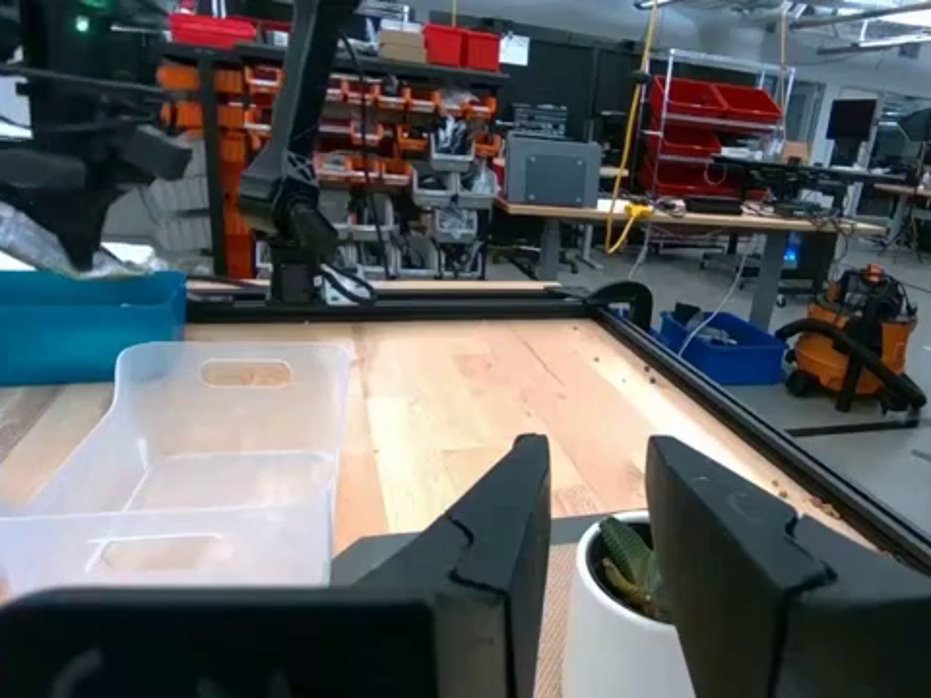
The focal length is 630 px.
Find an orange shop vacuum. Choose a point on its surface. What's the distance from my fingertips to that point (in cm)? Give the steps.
Where the fingertips would meet: at (599, 460), depth ≈ 10.9 cm
Orange shop vacuum: at (860, 320), depth ≈ 260.9 cm
Forward = object depth - fingertip depth = 260.9 - 10.9 = 250.0 cm
Right of the fingertips ≈ 132.9 cm
Down from the fingertips ≈ -15.2 cm
Straight-line distance = sqrt(forward^2 + right^2 + down^2) = sqrt(250.0^2 + 132.9^2 + (-15.2)^2) = 283.5 cm
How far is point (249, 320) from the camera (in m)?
0.69
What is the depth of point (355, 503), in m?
0.40
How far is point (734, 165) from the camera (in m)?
4.39
